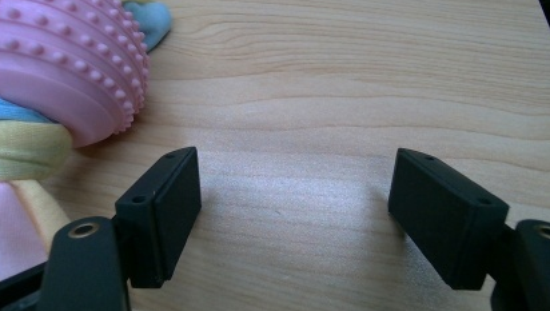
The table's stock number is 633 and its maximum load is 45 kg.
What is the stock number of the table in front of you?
633
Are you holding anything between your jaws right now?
No, there is nothing between my jaws.
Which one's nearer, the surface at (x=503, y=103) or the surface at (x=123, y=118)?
The surface at (x=123, y=118).
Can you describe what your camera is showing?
My black gripper jaws are open above a light wood-grain surface, with a pink studded toy with pastel fabric parts at the left.
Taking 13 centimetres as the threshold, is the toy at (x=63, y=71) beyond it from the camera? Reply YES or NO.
NO.
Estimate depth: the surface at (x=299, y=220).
About 10.0 centimetres.
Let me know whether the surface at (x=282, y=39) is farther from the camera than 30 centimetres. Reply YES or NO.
NO.
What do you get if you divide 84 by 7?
12
